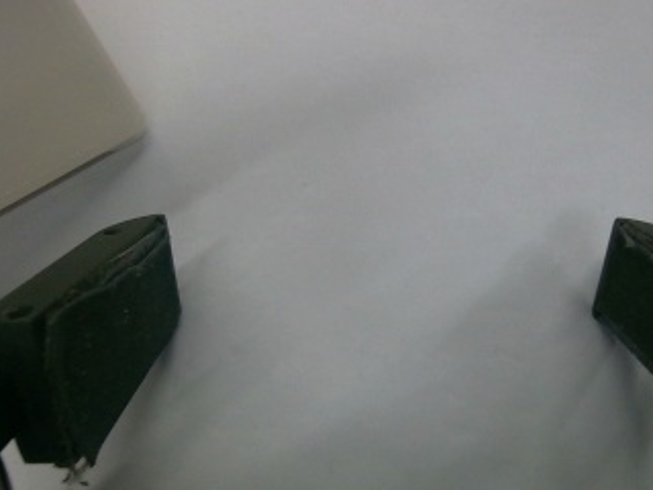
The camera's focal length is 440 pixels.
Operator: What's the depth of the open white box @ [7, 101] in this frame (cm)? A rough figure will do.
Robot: ~12 centimetres.
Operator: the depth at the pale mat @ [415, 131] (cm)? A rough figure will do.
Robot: ~12 centimetres.
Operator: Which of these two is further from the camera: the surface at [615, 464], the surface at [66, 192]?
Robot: The surface at [66, 192].
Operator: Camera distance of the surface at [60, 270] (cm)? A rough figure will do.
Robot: ~7 centimetres.
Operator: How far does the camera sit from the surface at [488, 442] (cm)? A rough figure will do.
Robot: ~9 centimetres.
